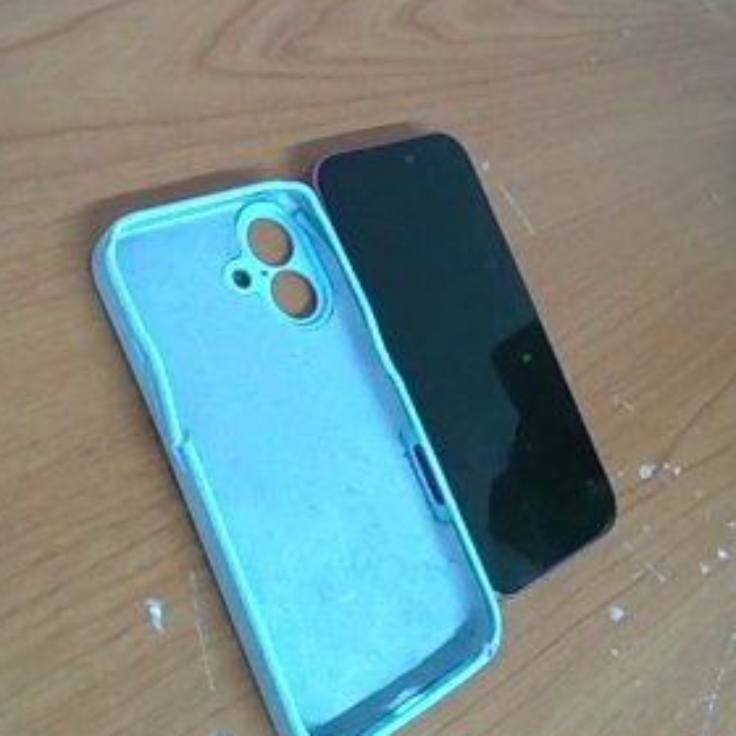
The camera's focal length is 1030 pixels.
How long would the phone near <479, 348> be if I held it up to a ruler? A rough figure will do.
14 centimetres

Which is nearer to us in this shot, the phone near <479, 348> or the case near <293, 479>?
The case

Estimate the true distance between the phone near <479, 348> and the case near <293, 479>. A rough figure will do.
8 centimetres

